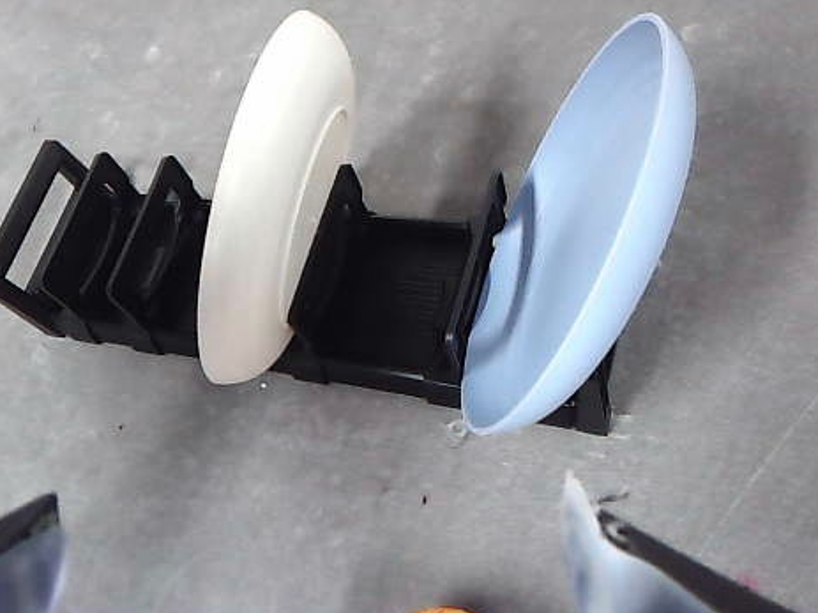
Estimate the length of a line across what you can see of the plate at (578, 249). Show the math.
Actual size ≈ 16.7 cm
Opposite edges: (499, 429), (672, 33)
Size in pixels = √((672 − 499)² + (429 − 33)²) = 432 px
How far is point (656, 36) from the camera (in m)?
0.322
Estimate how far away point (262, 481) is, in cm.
48.3
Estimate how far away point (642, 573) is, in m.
0.107
